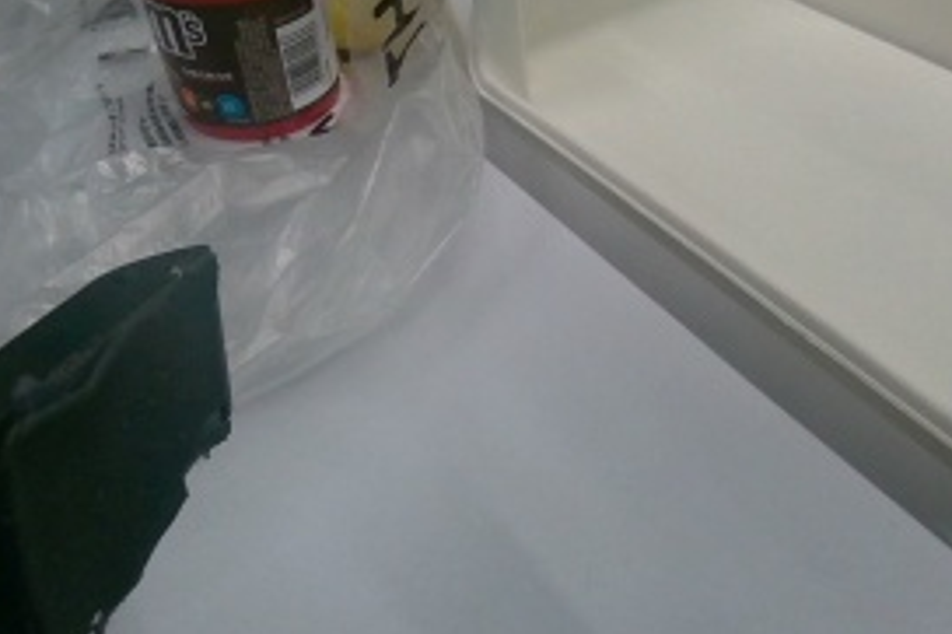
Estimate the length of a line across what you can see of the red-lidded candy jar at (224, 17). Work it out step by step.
Actual span ≈ 5.8 cm
Edges: (153, 29), (322, 1)
Span in the image = sqrt((322 - 153)^2 + (29 - 1)^2) = 171 px
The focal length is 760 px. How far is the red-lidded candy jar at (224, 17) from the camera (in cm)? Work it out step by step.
Depth = focal length * actual span / span in the image = 760 * 5.8 / 171 = 25.8 cm
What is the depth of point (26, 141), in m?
0.229
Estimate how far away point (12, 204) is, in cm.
21.1
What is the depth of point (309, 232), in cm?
20.3
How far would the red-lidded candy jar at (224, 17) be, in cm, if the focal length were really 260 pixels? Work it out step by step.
Depth = focal length * actual span / span in the image = 260 * 5.8 / 171 = 8.8 cm
